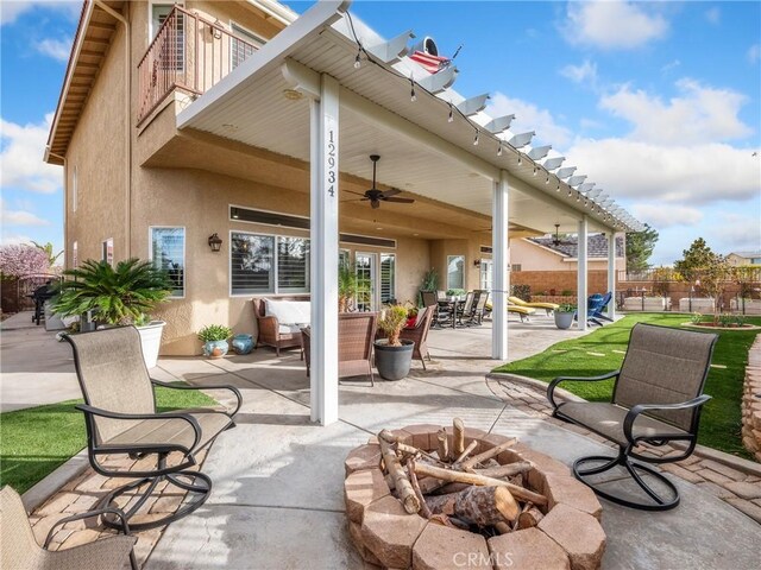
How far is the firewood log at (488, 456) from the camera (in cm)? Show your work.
Edge pixels: (462, 468), (516, 439)
Physical size ≈ 39.3 cm
Size in pixels = √((516 − 462)² + (468 − 439)²) = 61 px
Focal length ≈ 370 px
Distance = focal length × physical size ÷ size in pixels = 370 × 39.3 ÷ 61 = 238.4 cm
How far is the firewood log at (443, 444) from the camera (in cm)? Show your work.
Edge pixels: (443, 427), (443, 461)
Physical size ≈ 22.7 cm
Size in pixels = 461 − 427 = 34 px
Distance = focal length × physical size ÷ size in pixels = 370 × 22.7 ÷ 34 = 247.0 cm
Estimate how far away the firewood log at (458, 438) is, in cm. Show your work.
Edge pixels: (458, 417), (458, 457)
Physical size ≈ 25.9 cm
Size in pixels = 457 − 417 = 40 px
Distance = focal length × physical size ÷ size in pixels = 370 × 25.9 ÷ 40 = 239.6 cm
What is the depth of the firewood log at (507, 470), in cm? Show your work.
Edge pixels: (476, 473), (531, 463)
Physical size ≈ 32.8 cm
Size in pixels = √((531 − 476)² + (473 − 463)²) = 56 px
Distance = focal length × physical size ÷ size in pixels = 370 × 32.8 ÷ 56 = 216.7 cm
